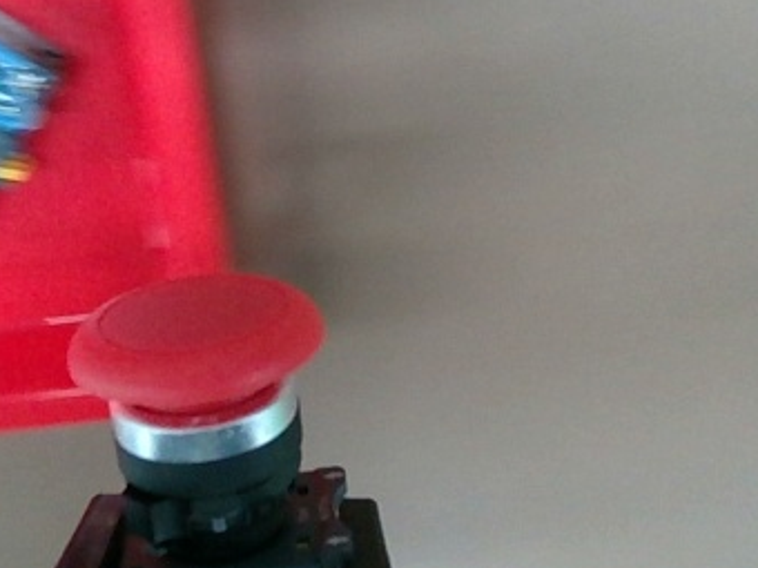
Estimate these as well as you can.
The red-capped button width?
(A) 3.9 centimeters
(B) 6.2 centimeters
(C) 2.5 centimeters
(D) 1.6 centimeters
(A)
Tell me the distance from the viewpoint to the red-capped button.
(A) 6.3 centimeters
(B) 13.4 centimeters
(B)
